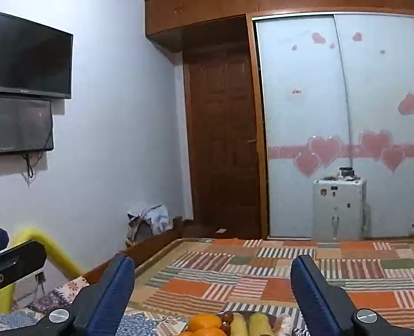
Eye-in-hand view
### How much distance lies between pixel [7, 37] and pixel [226, 201], point to point? (in m)
About 2.58 meters

### Report the depth value at pixel [329, 11]. (in m)
About 1.96 meters

### Distance of pixel [226, 201] from the lens? (in m)
About 3.08 meters

### What's the front-to-back distance from pixel [141, 191] to pixel [197, 153], relative to the camera? (in m)
About 0.73 meters

